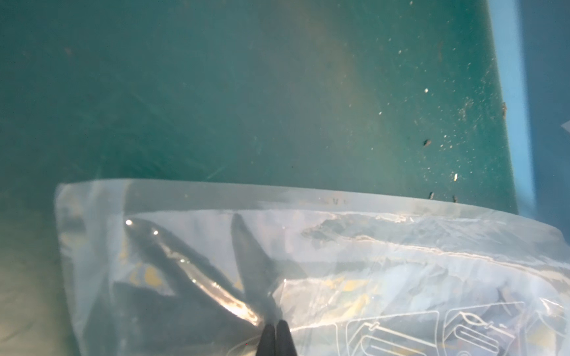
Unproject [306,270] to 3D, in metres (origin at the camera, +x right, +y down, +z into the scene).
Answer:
(0.010, 0.041, 0.104)

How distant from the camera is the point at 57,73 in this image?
0.187 feet

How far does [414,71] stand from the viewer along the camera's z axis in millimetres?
128

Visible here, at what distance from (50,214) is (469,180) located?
0.237m

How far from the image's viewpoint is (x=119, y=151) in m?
0.066

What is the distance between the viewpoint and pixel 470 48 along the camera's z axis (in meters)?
0.155

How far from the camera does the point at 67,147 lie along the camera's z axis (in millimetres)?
60

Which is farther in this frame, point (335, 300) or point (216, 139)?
point (335, 300)

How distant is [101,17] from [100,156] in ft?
0.117

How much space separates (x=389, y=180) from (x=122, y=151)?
127 millimetres

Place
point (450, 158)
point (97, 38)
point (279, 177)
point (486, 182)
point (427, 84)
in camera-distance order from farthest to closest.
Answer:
point (486, 182)
point (450, 158)
point (427, 84)
point (279, 177)
point (97, 38)

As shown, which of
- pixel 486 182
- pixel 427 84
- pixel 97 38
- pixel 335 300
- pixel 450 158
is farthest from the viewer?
pixel 486 182

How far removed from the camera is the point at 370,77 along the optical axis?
11.2 centimetres

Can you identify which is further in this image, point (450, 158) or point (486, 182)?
point (486, 182)

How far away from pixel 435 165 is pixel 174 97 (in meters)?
0.158

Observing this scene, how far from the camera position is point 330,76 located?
10.0 centimetres

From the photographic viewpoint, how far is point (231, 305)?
0.280ft

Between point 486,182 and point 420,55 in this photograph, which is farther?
point 486,182

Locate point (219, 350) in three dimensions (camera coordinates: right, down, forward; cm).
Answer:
(-2.6, 6.3, 8.3)

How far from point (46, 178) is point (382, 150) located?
0.445ft

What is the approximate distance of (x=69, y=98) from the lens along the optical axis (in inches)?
2.31

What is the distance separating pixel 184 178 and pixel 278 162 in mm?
37

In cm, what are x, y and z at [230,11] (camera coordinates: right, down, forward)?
(-1.9, -5.3, 7.7)
